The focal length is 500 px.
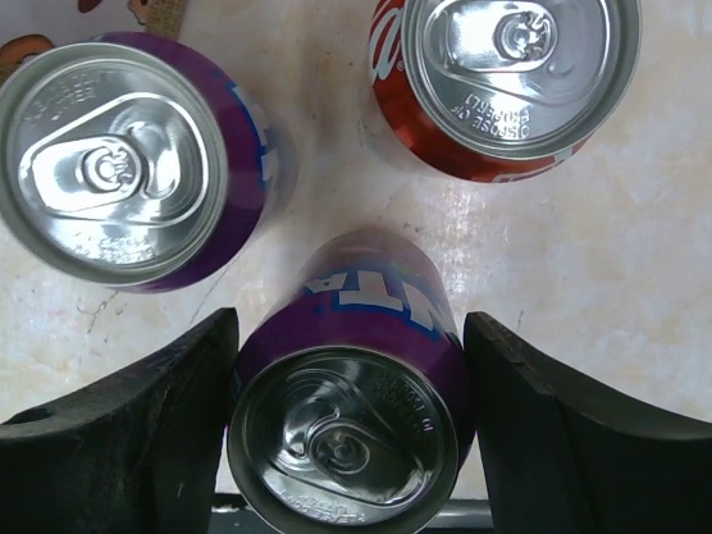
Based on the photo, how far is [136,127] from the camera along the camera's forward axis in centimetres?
11.2

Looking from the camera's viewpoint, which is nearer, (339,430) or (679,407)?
(339,430)

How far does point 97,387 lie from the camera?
0.093m

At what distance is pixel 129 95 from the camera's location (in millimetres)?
111

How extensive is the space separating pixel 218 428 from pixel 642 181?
0.212 meters

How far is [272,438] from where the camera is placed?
0.387 ft

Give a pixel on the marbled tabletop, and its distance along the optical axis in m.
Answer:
(653, 279), 0.238 m

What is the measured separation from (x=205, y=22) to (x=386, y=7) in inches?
4.93

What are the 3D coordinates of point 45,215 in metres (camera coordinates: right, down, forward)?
(-0.071, -0.012, 0.116)

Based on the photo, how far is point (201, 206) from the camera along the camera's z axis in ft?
0.379

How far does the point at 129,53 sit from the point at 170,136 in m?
0.020

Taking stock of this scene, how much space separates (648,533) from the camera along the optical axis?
60 millimetres

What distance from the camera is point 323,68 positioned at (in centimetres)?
21.6

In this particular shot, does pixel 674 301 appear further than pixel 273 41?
Yes

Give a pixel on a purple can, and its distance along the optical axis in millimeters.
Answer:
(352, 439), 115 millimeters

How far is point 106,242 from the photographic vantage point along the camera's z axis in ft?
0.383

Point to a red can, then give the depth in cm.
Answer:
[524,42], 10.9 cm

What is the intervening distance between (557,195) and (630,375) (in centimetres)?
10.0

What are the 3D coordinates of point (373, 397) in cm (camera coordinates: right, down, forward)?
(0.4, 2.9, 11.4)

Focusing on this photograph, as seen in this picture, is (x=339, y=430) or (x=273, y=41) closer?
(x=339, y=430)
